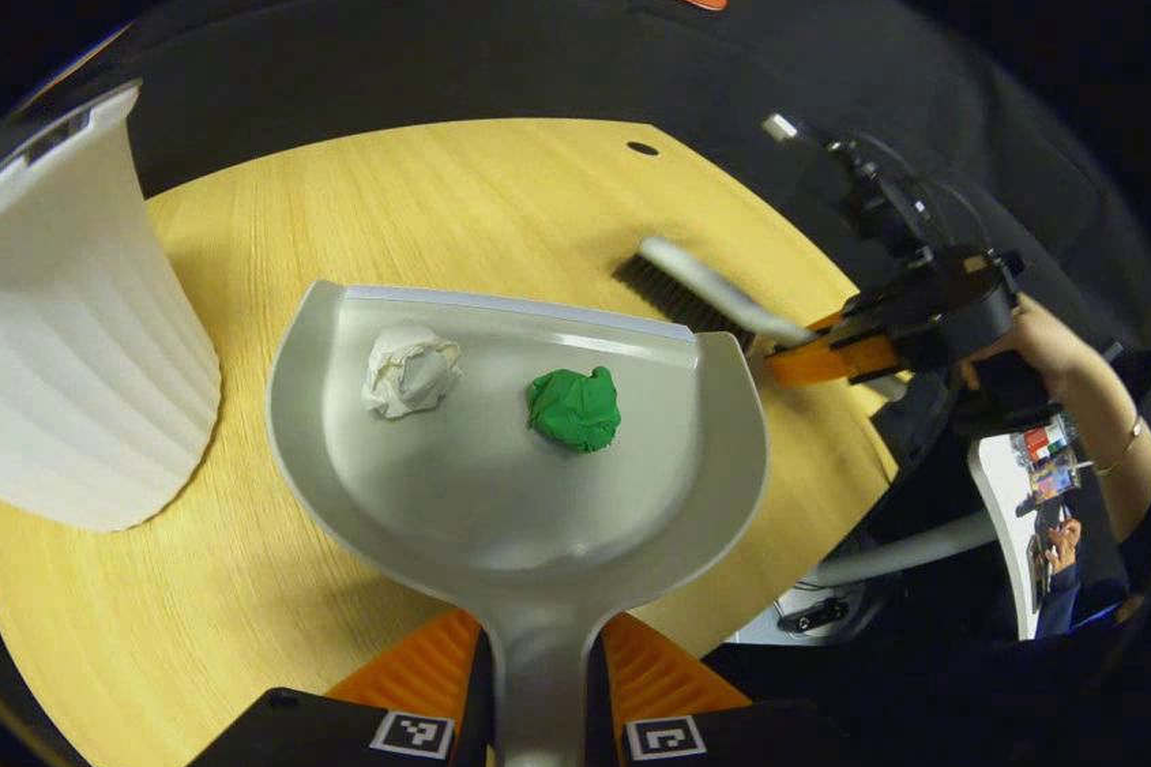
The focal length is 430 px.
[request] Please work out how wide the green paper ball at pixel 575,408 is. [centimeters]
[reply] about 3.7 centimeters
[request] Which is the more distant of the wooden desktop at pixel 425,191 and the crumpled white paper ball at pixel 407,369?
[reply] the wooden desktop
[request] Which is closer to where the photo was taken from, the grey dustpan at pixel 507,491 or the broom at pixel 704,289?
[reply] the grey dustpan
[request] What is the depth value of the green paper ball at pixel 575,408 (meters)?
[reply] about 0.171 meters
